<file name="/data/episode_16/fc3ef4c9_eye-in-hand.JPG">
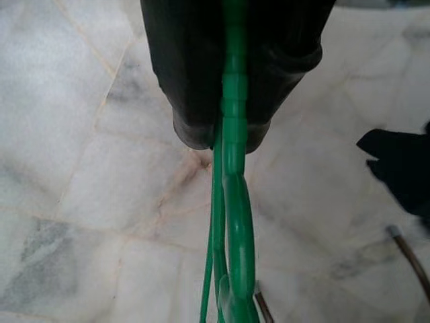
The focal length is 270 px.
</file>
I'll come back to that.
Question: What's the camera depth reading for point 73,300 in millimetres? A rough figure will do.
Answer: 627

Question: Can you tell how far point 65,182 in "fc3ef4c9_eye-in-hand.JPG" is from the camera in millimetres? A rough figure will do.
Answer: 597

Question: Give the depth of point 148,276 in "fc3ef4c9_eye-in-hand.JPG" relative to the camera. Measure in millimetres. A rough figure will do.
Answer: 639

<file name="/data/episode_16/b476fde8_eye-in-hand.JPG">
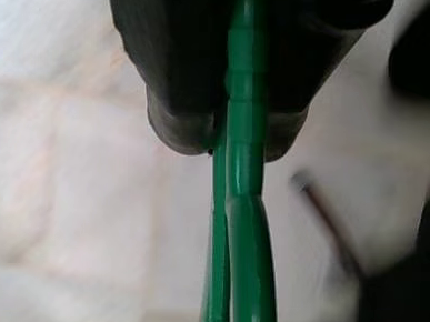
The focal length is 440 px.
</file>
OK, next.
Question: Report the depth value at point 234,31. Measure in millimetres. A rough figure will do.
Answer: 61

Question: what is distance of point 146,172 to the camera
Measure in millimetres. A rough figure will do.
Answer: 595

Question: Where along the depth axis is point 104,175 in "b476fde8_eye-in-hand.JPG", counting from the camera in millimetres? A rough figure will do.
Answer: 588

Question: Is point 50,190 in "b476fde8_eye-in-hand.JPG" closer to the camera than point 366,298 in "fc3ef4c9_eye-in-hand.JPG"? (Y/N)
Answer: Y

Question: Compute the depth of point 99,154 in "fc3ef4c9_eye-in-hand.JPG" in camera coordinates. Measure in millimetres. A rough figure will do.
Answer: 600

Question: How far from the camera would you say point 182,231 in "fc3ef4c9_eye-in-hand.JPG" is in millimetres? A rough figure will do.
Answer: 635

